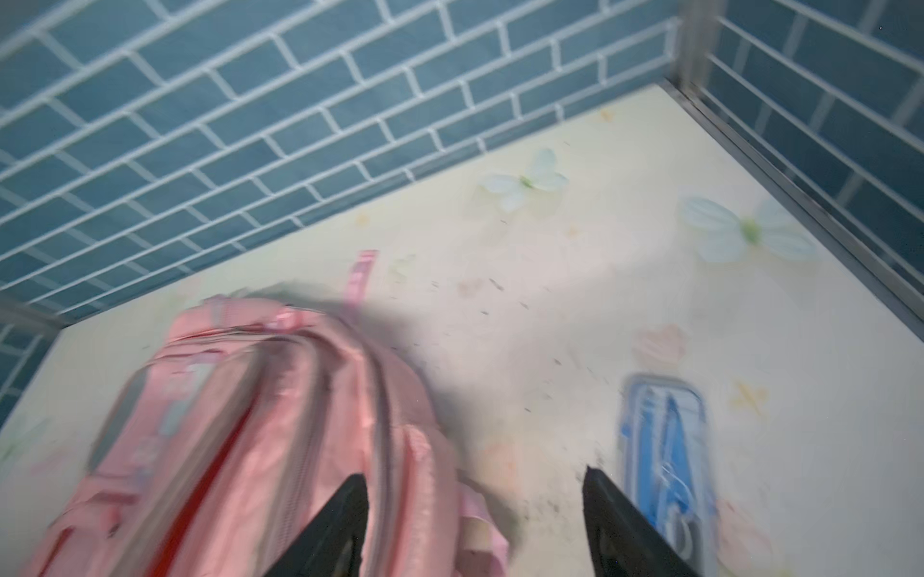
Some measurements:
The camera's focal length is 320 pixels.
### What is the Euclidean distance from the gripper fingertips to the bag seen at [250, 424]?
roughly 20.9 centimeters

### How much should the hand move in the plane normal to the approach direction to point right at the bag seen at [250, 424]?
Left: 15.4 centimeters / down: 8.9 centimeters.

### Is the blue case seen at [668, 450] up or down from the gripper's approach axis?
Down.

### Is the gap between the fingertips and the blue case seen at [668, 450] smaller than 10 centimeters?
No.

